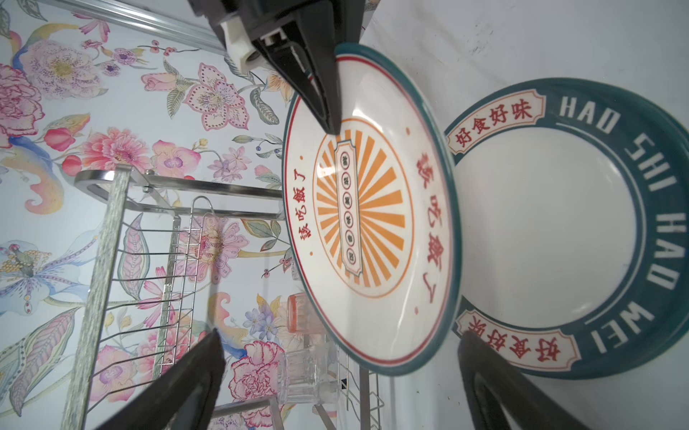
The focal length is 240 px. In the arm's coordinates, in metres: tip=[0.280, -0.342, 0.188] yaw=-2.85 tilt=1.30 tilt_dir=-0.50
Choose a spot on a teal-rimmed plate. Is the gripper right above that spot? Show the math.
Teal-rimmed plate: pixel (559, 242)
Spot straight below the gripper: (435, 338)
Gap right in the picture ≈ 0.001 m
Gap up in the picture ≈ 0.048 m
Picture right, in the arm's axes = (cos(yaw), sin(yaw)) = (cos(-2.85), sin(-2.85)) = (-0.958, -0.287)
Picture up, in the arm's axes = (-sin(yaw), cos(yaw)) = (0.287, -0.958)
Move = gap right × picture right + gap up × picture up = 0.001 × (-0.958, -0.287) + 0.048 × (0.287, -0.958) = (0.013, -0.046) m
Target = tip + move = (0.280, -0.342) + (0.013, -0.046) = (0.293, -0.388) m
Length of the move = √(0.013² + (-0.046)²) = 0.048 m
Lined up (within 0.02 m)? 0.048 ≥ 0.02, so no
